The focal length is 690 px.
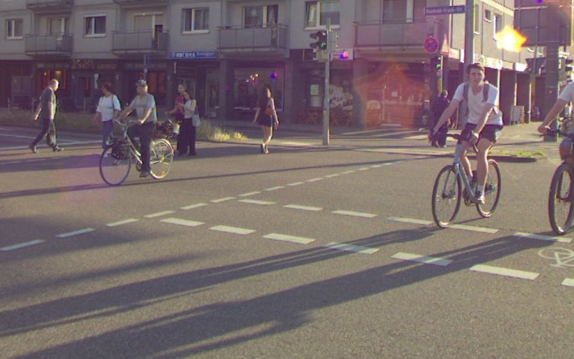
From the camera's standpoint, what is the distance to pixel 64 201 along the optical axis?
903 cm

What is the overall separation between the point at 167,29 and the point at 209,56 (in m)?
2.90

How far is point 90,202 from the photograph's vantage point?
9.00m

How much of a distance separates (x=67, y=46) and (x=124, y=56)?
4.25m

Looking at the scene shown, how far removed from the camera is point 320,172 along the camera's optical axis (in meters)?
12.8

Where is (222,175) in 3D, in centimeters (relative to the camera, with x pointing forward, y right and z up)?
(1188, -112, 6)

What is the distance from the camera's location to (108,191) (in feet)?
32.5

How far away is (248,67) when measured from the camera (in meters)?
43.4

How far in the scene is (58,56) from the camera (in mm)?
40849

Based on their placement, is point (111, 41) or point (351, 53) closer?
point (351, 53)

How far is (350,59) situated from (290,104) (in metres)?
4.08

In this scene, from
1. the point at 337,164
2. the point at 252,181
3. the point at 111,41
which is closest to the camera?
the point at 252,181

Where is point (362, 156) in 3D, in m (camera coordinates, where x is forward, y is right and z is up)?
(15.89, 1.66, 0.51)

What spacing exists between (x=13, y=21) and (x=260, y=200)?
3928 cm

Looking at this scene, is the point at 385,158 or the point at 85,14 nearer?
the point at 385,158

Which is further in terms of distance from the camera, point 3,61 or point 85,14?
point 3,61

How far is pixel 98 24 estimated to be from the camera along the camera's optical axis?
3970 centimetres

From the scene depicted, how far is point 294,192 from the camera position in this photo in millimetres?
10275

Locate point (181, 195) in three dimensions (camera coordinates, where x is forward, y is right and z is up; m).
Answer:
(9.60, -1.47, -0.22)

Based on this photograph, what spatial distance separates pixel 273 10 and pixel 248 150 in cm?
1907

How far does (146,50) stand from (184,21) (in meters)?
2.67

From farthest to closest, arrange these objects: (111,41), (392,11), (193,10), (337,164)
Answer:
(111,41), (193,10), (392,11), (337,164)

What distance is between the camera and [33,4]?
133 ft
